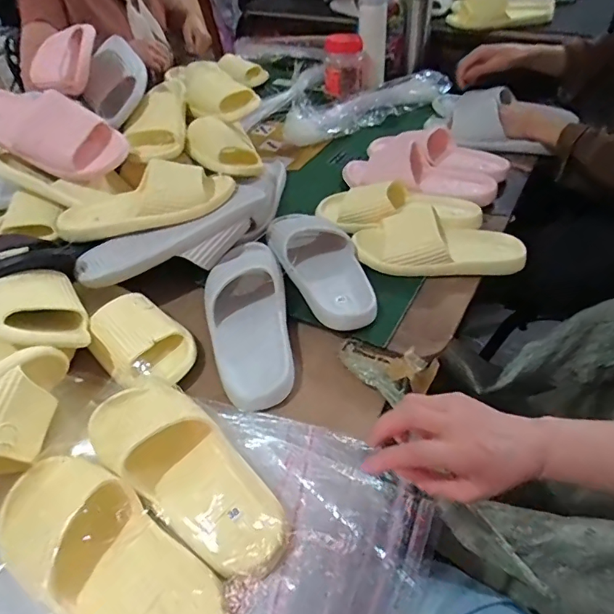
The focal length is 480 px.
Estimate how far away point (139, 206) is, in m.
0.65
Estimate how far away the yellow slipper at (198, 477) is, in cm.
45.8
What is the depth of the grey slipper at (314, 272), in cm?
67.0
